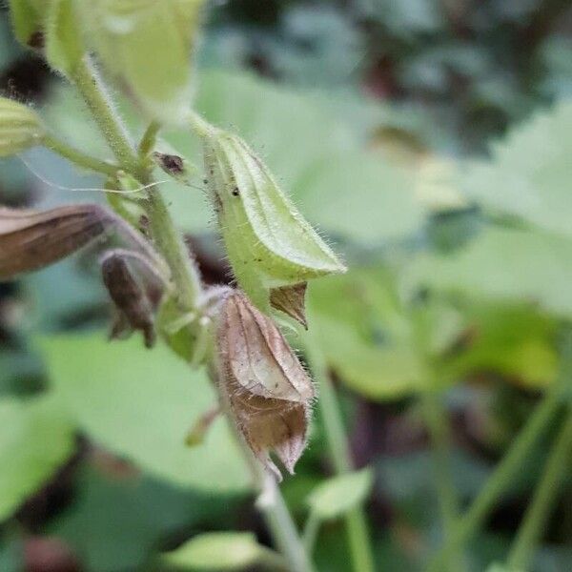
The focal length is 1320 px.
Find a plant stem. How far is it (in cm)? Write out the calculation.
Location: (140, 173)
Edge pixels: (81, 62), (194, 306)
Size in the image = √((194 − 81)² + (306 − 62)²) = 269 px
Actual size ≈ 1.9 cm
Distance = focal length × actual size / size in the image = 1320 × 1.9 / 269 = 9.3 cm
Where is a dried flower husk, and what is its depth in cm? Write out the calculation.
Location: (263, 382)
Edge pixels: (233, 293), (292, 472)
Size in the image = √((292 − 233)² + (472 − 293)²) = 188 px
Actual size ≈ 1.3 cm
Distance = focal length × actual size / size in the image = 1320 × 1.3 / 188 = 9.1 cm
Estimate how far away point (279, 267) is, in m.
0.09
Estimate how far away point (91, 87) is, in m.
0.09
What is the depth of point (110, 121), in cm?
9.1
